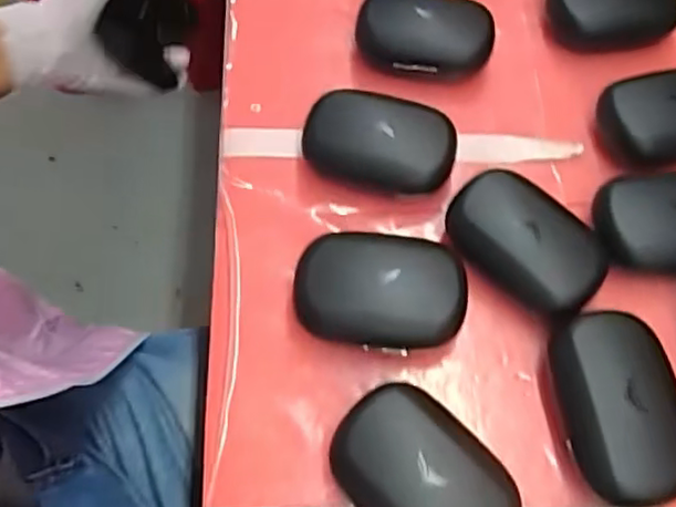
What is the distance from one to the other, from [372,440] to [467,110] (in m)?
0.211

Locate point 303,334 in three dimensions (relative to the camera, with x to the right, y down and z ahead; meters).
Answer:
(-0.017, 0.041, 0.384)

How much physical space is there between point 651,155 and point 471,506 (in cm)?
22.2

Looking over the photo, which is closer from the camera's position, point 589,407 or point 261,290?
point 589,407

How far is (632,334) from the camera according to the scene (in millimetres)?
345

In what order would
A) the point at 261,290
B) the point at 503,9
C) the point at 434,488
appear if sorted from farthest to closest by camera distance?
the point at 503,9 > the point at 261,290 > the point at 434,488

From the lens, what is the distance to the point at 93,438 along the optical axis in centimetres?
47.8

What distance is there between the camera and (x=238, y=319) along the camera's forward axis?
0.393 metres

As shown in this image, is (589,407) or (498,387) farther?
(498,387)

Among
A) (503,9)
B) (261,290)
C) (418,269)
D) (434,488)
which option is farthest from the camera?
(503,9)

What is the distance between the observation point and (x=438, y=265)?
0.358m

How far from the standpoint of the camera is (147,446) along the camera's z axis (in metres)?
0.491

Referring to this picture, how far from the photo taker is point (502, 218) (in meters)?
0.367

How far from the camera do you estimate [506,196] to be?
1.226ft

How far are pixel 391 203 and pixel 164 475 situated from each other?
0.755ft

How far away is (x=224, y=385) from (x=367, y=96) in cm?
17.6

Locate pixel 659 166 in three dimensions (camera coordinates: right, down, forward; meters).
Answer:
(0.189, -0.051, 0.401)

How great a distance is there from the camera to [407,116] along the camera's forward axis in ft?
1.289

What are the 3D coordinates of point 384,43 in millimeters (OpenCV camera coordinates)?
(30, -132, 427)

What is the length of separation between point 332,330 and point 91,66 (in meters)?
0.392

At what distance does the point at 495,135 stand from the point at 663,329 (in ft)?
0.474

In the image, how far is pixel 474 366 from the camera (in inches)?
14.67
